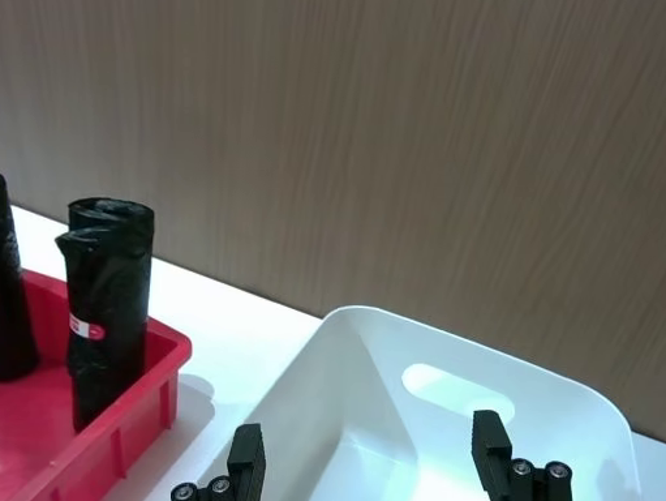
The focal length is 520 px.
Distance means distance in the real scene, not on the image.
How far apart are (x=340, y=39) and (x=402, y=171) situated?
0.372 feet

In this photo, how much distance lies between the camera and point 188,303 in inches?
20.31

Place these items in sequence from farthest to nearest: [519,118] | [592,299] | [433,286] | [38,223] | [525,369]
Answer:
[38,223] > [433,286] > [592,299] > [519,118] > [525,369]

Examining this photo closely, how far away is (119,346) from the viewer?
32.8 centimetres

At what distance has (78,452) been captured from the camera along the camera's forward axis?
0.894ft

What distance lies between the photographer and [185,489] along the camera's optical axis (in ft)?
0.45

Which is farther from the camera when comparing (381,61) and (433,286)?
(433,286)

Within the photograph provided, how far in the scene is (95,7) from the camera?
0.47 meters

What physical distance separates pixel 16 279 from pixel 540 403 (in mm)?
366

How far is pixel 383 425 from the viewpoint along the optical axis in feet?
1.25

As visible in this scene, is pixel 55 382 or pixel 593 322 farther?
pixel 593 322

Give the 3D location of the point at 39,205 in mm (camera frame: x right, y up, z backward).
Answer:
(-337, 51, -605)

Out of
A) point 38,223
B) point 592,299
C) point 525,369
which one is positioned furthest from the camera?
point 38,223

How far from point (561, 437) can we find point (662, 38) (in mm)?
270

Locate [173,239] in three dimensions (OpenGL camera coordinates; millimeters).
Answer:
(-169, 11, -555)

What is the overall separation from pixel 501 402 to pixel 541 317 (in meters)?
0.13

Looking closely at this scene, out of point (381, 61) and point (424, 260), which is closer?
point (381, 61)

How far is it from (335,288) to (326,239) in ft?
0.18

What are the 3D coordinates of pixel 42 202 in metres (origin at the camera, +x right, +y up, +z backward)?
(-0.332, 0.054, -0.602)

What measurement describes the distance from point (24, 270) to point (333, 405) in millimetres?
254

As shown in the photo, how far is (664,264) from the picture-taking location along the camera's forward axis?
38.5cm

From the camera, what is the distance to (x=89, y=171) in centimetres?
55.6

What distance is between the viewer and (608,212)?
384mm
